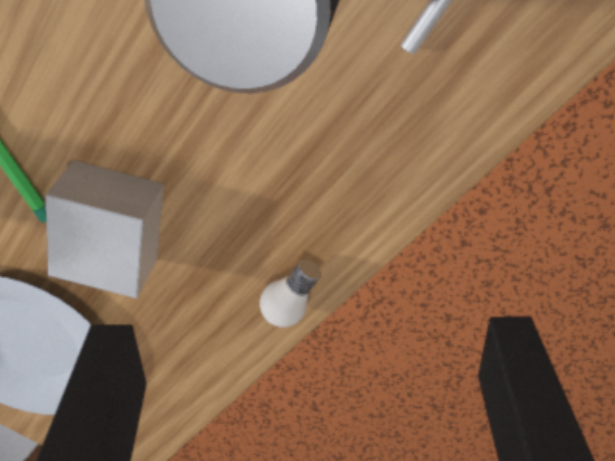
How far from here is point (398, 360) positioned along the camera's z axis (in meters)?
1.779

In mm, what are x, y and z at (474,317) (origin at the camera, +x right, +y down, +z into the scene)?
(383, 199, 1655)

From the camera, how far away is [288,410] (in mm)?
1960

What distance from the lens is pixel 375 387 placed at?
1.850 m

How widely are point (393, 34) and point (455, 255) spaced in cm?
122.8

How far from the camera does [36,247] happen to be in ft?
1.650

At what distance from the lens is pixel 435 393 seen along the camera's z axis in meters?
1.827

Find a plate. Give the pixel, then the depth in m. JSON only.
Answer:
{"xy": [5, 339], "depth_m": 0.561}

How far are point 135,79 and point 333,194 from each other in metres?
0.131

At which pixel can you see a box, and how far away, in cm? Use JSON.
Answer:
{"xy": [103, 228], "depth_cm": 42.9}

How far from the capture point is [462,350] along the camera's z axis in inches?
67.82

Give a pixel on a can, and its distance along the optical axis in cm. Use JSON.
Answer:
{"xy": [246, 5], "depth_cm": 24.8}

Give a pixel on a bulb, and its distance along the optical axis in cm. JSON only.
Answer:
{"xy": [289, 295], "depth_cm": 45.8}

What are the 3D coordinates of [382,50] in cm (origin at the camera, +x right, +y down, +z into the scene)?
(3.9, -9.4, 37.8)

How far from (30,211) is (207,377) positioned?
179mm

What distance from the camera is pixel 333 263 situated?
468 millimetres

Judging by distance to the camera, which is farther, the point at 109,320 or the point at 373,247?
the point at 109,320

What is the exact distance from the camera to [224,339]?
20.76 inches

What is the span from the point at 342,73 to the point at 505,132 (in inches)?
3.71

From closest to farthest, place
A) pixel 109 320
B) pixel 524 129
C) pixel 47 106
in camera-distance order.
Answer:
1. pixel 524 129
2. pixel 47 106
3. pixel 109 320
